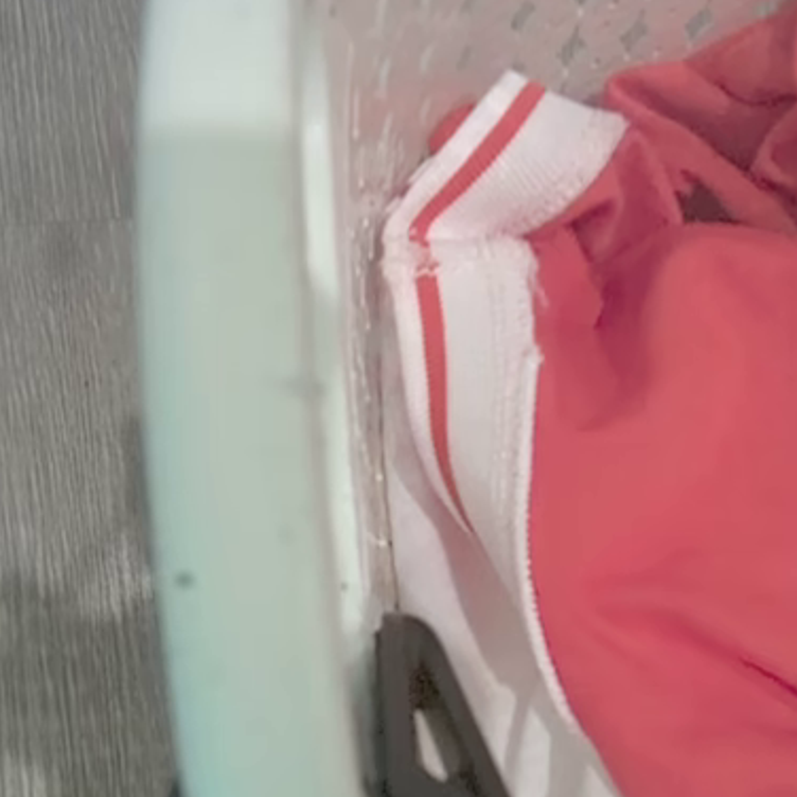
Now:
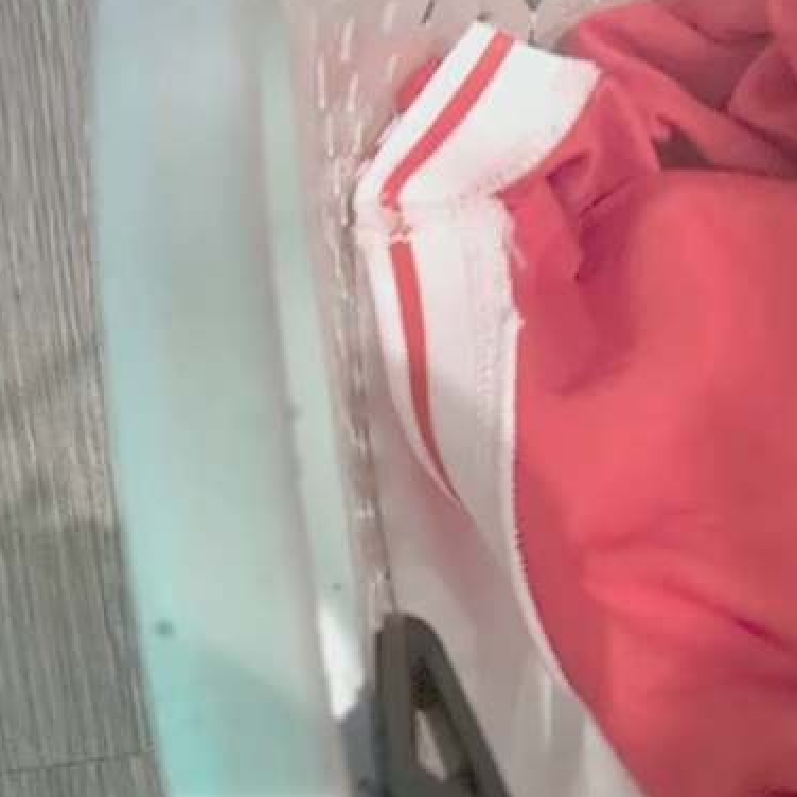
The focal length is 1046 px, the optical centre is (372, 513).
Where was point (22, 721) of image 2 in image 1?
[44, 192]
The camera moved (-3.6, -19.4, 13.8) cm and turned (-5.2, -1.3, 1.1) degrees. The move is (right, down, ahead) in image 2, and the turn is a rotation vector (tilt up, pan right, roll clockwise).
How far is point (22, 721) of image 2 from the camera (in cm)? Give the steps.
Same point in image 1: (44, 192)
Lens distortion: small
With the camera's turn undone = (44, 192) rotated by (5.2, 1.3, -1.1) degrees = (53, 94)
Shift in y = 94 - 721 = -627 px
Pixels from centre = 94 - 513 = -419 px
Depth = (focal length × move down - pixels from centre × move ahead) / shift = (1046 × (-19.4) - (-419) × 13.8) / (-627) = (-20292.4 - (-5782.2)) / (-627) = -14510.2 / (-627) = 23.1 cm
